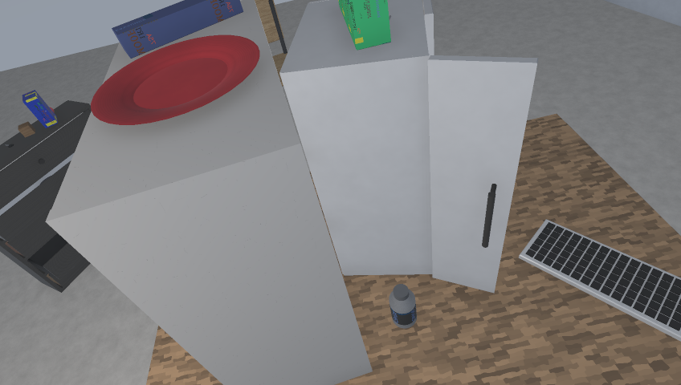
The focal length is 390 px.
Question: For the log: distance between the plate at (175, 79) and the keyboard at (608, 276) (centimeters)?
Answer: The distance is about 87.7 cm.

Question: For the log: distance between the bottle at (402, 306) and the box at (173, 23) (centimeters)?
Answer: The distance is about 63.6 cm.

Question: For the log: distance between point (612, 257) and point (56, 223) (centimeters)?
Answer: The distance is about 96.5 cm.

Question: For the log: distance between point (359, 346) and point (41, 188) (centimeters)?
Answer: The distance is about 198.2 cm.

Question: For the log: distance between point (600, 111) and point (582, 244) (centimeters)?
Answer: The distance is about 200.7 cm.

